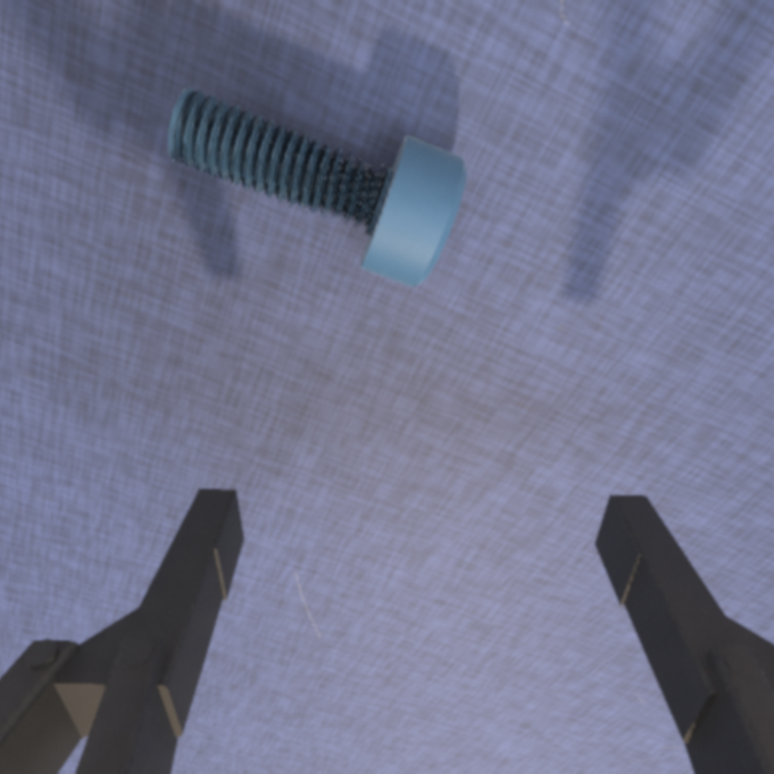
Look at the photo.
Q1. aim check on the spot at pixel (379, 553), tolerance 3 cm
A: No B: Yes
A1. A

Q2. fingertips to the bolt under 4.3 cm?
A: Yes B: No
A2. B

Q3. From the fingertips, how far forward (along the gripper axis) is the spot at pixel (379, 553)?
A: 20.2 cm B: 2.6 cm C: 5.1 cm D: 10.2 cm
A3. C

